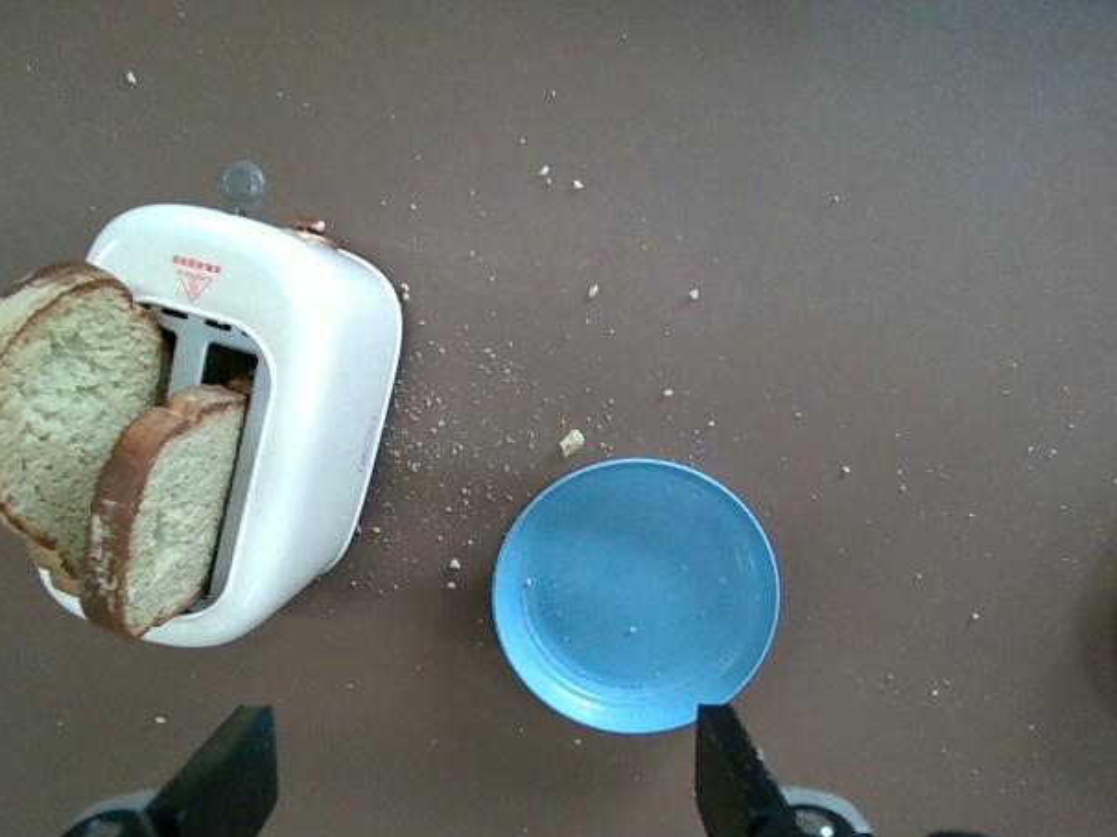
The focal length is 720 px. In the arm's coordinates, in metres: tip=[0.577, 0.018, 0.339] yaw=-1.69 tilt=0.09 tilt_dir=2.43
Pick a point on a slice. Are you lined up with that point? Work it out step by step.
Slice: at (155, 520)
Where the gripper would land: (543, 460)
Gap right in the picture ≈ -0.153 m
Gap up in the picture ≈ 0.016 m (measured parallel to the ground, though from here the point appears below the landing spot)
Picture right, in the arm's axes = (cos(yaw), sin(yaw)) = (cos(-1.69), sin(-1.69)) = (-0.119, -0.993)
Picture up, in the arm's axes = (-sin(yaw), cos(yaw)) = (0.993, -0.119)
Move = gap right · picture right + gap up · picture up = -0.153 · (-0.119, -0.993) + 0.016 · (0.993, -0.119) = (0.034, 0.150) m
Target = tip + move = (0.577, 0.018) + (0.034, 0.150) = (0.611, 0.168) m
Length of the move = √(0.034² + 0.150²) = 0.154 m
Lined up (within 0.02 m)? 0.154 ≥ 0.02, so no
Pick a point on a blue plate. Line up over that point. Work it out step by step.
Blue plate: at (640, 585)
Where the gripper would land: (543, 460)
Gap right in the picture ≈ 0.067 m
Gap up in the picture ≈ -0.090 m
Picture right, in the arm's axes = (cos(yaw), sin(yaw)) = (cos(-1.69), sin(-1.69)) = (-0.119, -0.993)
Picture up, in the arm's axes = (-sin(yaw), cos(yaw)) = (0.993, -0.119)
Move = gap right · picture right + gap up · picture up = 0.067 · (-0.119, -0.993) + (-0.090) · (0.993, -0.119) = (-0.097, -0.056) m
Target = tip + move = (0.577, 0.018) + (-0.097, -0.056) = (0.480, -0.038) m
Length of the move = √((-0.097)² + (-0.056)²) = 0.112 m
Lined up to begin with (within 0.02 m)? 0.112 ≥ 0.02, so no
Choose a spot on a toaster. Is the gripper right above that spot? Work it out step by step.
Toaster: at (262, 299)
Where the gripper would land: (543, 460)
Gap right in the picture ≈ -0.124 m
Gap up in the picture ≈ 0.107 m
Picture right, in the arm's axes = (cos(yaw), sin(yaw)) = (cos(-1.69), sin(-1.69)) = (-0.119, -0.993)
Picture up, in the arm's axes = (-sin(yaw), cos(yaw)) = (0.993, -0.119)
Move = gap right · picture right + gap up · picture up = -0.124 · (-0.119, -0.993) + 0.107 · (0.993, -0.119) = (0.121, 0.110) m
Target = tip + move = (0.577, 0.018) + (0.121, 0.110) = (0.698, 0.128) m
Length of the move = √(0.121² + 0.110²) = 0.164 m
Lined up (within 0.02 m)? 0.164 ≥ 0.02, so no
